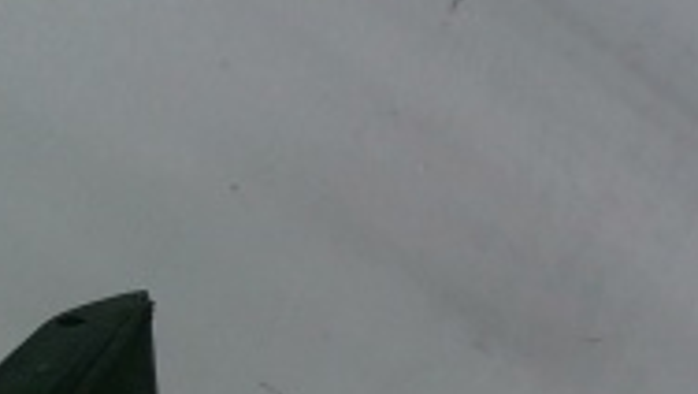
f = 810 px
The spot at <621, 68> appears at a camera distance of eight inches.
The camera sees the spot at <413, 94> at a depth of eight inches.
The picture puts the spot at <1, 102> at a depth of eight inches.
The distance between the camera and the spot at <128, 76> comes out to eight inches.
The camera sees the spot at <24, 172> at a depth of eight inches.
